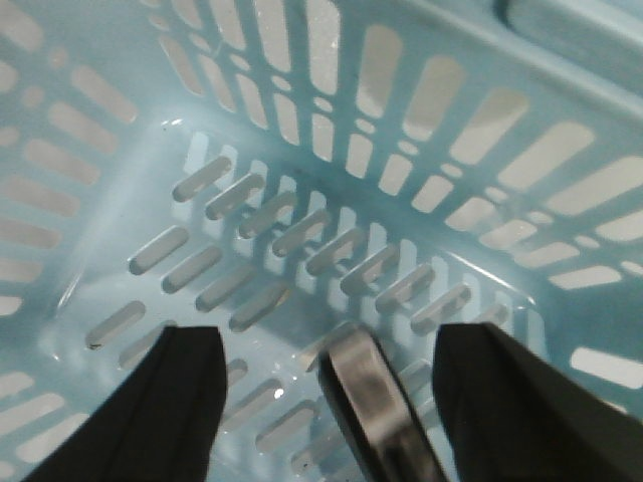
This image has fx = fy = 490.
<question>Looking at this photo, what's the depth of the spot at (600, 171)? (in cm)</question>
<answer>That's 14.6 centimeters.</answer>
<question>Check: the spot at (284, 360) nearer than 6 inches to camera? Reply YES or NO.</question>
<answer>NO.</answer>
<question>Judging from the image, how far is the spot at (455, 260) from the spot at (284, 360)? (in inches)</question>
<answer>Just about 4.3 inches.</answer>
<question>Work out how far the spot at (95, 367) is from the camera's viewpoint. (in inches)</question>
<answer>It's about 10.6 inches away.</answer>
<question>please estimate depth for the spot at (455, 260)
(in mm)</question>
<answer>Maybe 275 millimeters.</answer>
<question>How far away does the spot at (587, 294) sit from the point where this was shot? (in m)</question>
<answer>Maybe 0.234 meters.</answer>
